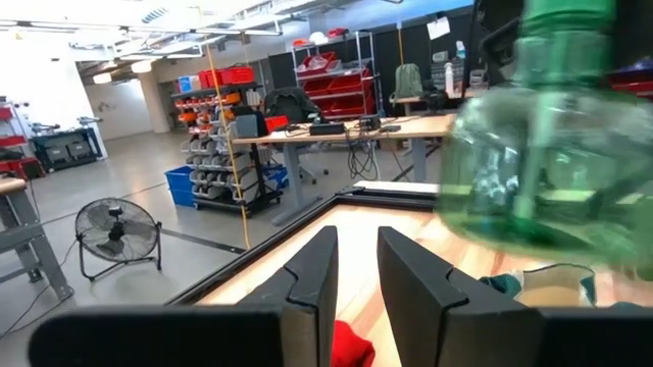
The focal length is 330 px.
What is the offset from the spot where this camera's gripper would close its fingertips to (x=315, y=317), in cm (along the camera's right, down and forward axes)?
(-1.3, 0.5, -4.8)

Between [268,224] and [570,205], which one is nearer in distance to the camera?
[570,205]

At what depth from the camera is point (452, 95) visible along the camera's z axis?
11.579 ft

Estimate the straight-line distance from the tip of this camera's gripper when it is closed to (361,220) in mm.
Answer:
630

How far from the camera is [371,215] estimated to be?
753mm

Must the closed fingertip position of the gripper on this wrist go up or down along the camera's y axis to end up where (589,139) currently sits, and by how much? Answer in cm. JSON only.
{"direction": "up", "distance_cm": 3.4}

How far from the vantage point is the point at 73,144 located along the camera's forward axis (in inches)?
200.78

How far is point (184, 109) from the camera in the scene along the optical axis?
11.073ft

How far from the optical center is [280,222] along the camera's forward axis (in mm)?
3016

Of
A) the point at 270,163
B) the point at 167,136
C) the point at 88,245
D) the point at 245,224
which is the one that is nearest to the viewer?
the point at 88,245

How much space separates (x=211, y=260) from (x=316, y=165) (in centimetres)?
235.3

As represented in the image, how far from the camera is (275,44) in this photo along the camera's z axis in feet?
17.450

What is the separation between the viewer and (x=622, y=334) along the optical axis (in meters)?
0.036

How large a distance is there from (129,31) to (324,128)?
4.345 m

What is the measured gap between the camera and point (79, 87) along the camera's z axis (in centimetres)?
504.7

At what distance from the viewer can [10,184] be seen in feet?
6.435

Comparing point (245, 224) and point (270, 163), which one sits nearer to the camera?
point (245, 224)

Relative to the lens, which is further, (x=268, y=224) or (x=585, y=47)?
(x=268, y=224)

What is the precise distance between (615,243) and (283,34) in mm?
5758

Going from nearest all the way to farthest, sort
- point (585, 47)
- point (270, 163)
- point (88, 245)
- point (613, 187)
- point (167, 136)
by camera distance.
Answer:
1. point (613, 187)
2. point (585, 47)
3. point (88, 245)
4. point (270, 163)
5. point (167, 136)

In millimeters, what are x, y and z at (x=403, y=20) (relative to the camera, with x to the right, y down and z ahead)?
(1087, -2427, 4810)

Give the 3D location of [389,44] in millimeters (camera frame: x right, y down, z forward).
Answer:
(896, -2128, 4923)

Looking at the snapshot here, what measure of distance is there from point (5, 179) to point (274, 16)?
4156 millimetres

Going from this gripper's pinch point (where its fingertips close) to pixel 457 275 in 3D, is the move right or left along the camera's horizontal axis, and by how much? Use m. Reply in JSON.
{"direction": "right", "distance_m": 0.017}

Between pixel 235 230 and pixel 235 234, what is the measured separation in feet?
0.262

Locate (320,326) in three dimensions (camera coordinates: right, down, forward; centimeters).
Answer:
(-0.2, 2.8, 6.7)

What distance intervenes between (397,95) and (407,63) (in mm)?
440
